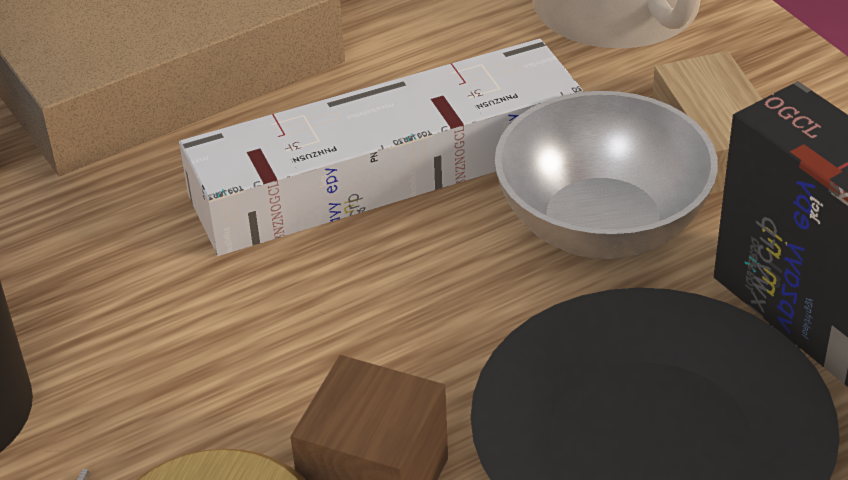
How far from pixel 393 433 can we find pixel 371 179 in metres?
0.18

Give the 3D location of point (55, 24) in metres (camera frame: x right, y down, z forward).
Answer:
(-0.186, -0.109, 0.825)

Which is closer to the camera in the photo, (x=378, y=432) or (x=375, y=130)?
(x=378, y=432)

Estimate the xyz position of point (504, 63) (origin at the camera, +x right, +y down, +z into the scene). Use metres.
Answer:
(0.039, -0.086, 0.799)

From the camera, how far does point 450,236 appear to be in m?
0.76

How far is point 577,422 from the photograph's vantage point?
2.203ft

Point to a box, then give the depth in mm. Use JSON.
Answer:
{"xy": [364, 146], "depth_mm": 757}

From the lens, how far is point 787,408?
0.66 meters

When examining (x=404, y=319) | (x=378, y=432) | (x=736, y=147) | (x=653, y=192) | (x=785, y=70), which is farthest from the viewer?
(x=785, y=70)

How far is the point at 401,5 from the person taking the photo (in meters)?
0.90

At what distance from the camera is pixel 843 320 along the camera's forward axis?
0.67 m

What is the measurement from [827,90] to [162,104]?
1.102 feet

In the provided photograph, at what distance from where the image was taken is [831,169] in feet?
2.11

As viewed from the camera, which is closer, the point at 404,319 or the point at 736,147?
the point at 736,147

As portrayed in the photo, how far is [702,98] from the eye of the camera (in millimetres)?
790

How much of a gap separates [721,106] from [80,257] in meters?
0.31

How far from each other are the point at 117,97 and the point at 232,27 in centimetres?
6.9

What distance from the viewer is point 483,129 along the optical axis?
77.3 centimetres
